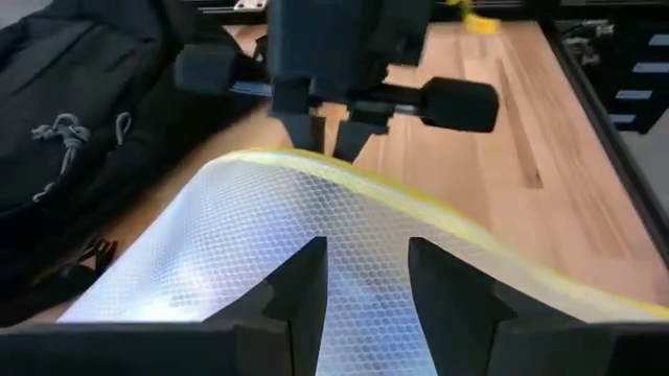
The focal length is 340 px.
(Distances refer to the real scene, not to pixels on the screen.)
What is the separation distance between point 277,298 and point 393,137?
289 millimetres

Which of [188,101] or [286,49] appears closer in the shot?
[286,49]

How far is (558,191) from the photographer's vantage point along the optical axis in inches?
10.89

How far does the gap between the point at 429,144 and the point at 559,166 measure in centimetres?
11.4

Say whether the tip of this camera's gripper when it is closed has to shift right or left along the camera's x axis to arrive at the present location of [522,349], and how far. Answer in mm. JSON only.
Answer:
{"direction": "right", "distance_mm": 18}

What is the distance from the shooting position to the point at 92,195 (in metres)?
0.269

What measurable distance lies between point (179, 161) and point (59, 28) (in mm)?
249

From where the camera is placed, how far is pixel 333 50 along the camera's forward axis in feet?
0.480

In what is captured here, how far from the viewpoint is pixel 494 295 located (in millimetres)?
66

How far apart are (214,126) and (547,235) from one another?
0.319 metres

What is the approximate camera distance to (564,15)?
18.22 inches

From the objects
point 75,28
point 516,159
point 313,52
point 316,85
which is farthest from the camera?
point 75,28

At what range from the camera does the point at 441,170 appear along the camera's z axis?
0.991ft

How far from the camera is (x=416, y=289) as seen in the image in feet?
0.301

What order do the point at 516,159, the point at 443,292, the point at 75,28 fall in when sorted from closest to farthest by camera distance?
the point at 443,292 < the point at 516,159 < the point at 75,28

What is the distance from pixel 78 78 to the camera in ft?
1.178

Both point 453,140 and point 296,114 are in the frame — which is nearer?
point 296,114

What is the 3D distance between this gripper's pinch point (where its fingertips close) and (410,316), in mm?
45

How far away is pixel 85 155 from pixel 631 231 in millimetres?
434

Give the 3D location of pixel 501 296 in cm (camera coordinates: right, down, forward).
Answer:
(3.2, 2.1, 6.6)

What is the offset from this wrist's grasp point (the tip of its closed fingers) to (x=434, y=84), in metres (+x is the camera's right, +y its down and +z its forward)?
(0.044, -0.079, 0.079)

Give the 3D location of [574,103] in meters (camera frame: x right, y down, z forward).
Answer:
(0.246, -0.091, 0.348)

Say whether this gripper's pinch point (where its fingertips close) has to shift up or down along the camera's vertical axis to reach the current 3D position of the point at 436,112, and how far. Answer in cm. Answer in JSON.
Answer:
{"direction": "up", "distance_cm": 6.3}

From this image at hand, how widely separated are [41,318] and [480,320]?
300 mm

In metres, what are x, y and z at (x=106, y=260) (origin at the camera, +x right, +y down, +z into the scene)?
(-0.176, 0.053, 0.255)

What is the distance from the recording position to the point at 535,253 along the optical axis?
9.54 inches

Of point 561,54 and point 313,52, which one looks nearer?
point 313,52
